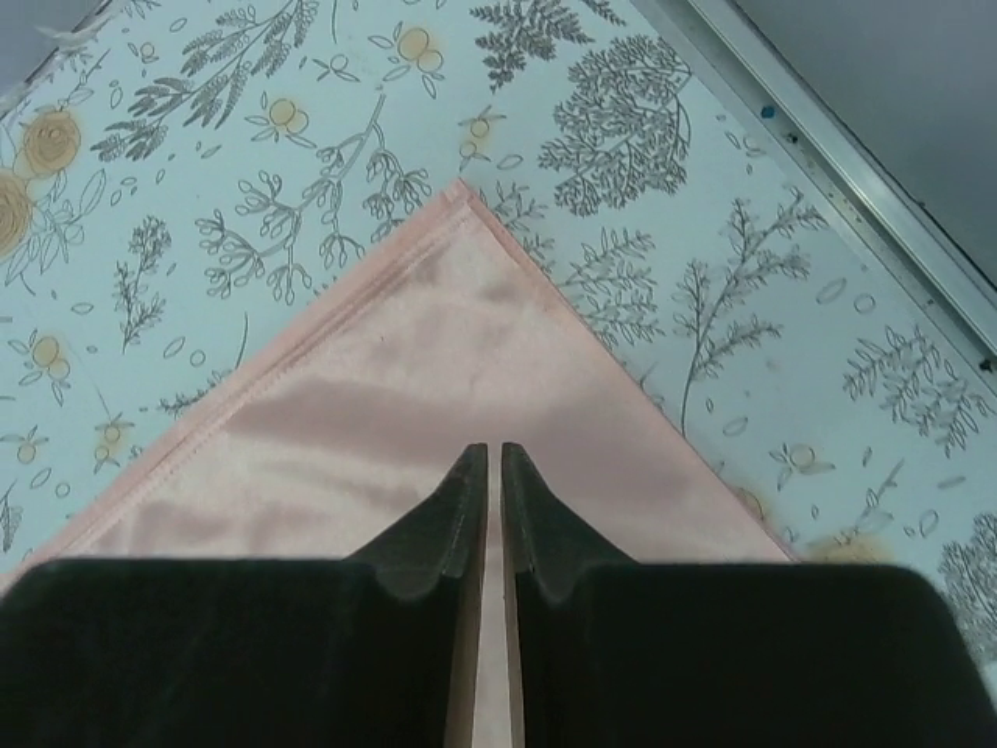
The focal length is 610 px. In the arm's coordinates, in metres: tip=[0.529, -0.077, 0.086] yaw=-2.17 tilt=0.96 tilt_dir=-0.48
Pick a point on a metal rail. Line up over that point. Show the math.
Metal rail: at (826, 141)
Spot straight below the gripper: (527, 450)
Error right in the image ≈ 0.105 m
Error up in the image ≈ 0.109 m
Image right, in the arm's axes = (cos(yaw), sin(yaw)) = (cos(-2.17), sin(-2.17)) = (-0.564, -0.826)
Image up, in the arm's axes = (-sin(yaw), cos(yaw)) = (0.826, -0.564)
Move = error right × image right + error up × image up = 0.105 × (-0.564, -0.826) + 0.109 × (0.826, -0.564) = (0.031, -0.148) m
Target = tip + move = (0.529, -0.077) + (0.031, -0.148) = (0.560, -0.225) m
Distance to move = √(0.031² + (-0.148)²) = 0.151 m
Lined up already (within 0.02 m)? 0.151 ≥ 0.02, so no
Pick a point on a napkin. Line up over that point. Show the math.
Napkin: at (469, 359)
Spot straight below the gripper: (527, 450)
Error right in the image ≈ -0.020 m
Error up in the image ≈ 0.033 m
Image right, in the arm's axes = (cos(yaw), sin(yaw)) = (cos(-2.17), sin(-2.17)) = (-0.564, -0.826)
Image up, in the arm's axes = (-sin(yaw), cos(yaw)) = (0.826, -0.564)
Move = error right × image right + error up × image up = -0.020 × (-0.564, -0.826) + 0.033 × (0.826, -0.564) = (0.039, -0.002) m
Target = tip + move = (0.529, -0.077) + (0.039, -0.002) = (0.568, -0.079) m
Distance to move = √(0.039² + (-0.002)²) = 0.039 m
Lined up already (within 0.02 m)? 0.039 ≥ 0.02, so no
